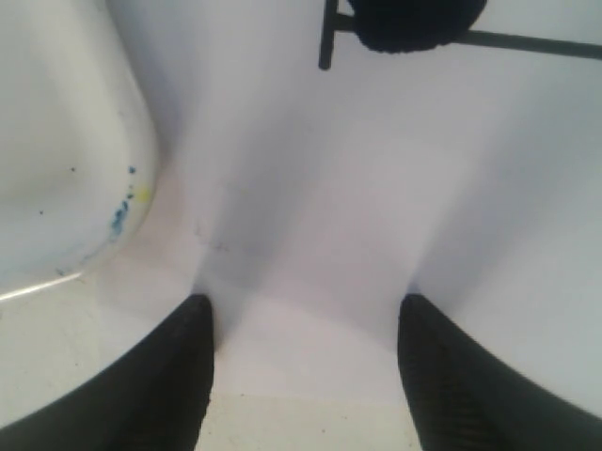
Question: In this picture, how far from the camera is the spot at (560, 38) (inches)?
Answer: The depth is 4in.

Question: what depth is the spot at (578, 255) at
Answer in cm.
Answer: Maybe 12cm.

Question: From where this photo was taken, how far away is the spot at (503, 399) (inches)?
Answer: It's roughly 3in from the lens.

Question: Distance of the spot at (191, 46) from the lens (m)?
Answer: 0.10m.

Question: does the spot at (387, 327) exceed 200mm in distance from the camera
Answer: no

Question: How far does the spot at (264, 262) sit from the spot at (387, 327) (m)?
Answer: Estimated: 0.04m.

